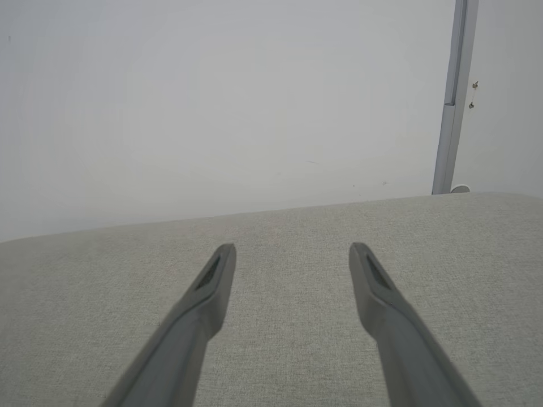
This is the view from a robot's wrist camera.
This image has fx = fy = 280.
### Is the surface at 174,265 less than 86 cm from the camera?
yes

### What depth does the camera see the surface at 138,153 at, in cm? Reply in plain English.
The surface at 138,153 sits 61.2 cm from the camera.

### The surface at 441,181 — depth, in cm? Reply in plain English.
Along the camera's viewing axis, the surface at 441,181 is 64.6 cm out.

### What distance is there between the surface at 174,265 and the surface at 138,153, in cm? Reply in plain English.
distance from the surface at 174,265 to the surface at 138,153 is roughly 35.2 cm

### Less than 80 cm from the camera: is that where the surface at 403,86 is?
yes

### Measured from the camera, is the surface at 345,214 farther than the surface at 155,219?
no

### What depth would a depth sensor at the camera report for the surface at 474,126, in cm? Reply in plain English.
The camera is separated from the surface at 474,126 by 59.8 cm.

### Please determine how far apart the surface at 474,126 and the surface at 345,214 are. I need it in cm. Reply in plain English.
Measured point to point, the surface at 474,126 and the surface at 345,214 are 42.9 cm apart.

